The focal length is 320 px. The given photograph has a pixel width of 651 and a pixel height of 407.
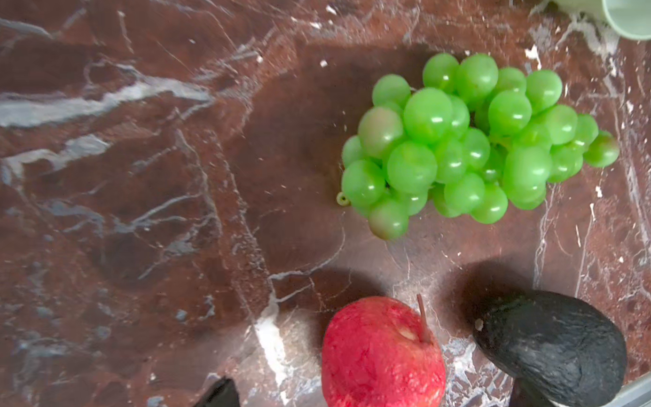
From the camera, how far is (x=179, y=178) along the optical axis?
0.510 feet

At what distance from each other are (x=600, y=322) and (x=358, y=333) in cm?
13.0

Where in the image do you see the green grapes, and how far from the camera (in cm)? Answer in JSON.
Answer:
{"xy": [466, 145], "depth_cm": 12.7}

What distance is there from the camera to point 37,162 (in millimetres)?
146

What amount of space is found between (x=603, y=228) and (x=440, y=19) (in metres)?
0.184

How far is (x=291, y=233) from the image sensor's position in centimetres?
16.4

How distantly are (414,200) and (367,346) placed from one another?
2.48 inches

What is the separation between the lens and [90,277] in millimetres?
150

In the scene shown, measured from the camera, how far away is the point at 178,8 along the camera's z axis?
15.5 centimetres

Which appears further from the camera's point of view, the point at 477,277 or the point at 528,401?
the point at 477,277

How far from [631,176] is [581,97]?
0.248 ft

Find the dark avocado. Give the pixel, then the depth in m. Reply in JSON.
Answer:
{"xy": [554, 356], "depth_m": 0.139}

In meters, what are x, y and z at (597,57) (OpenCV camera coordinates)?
(0.194, -0.098, 0.202)

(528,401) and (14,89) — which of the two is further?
(14,89)

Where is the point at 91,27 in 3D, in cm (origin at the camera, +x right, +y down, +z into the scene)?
(-9.4, -6.7, 15.0)

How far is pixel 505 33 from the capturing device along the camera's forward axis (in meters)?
0.187

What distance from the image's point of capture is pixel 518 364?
146mm

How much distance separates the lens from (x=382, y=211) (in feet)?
0.437

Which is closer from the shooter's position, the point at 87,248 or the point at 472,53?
the point at 87,248
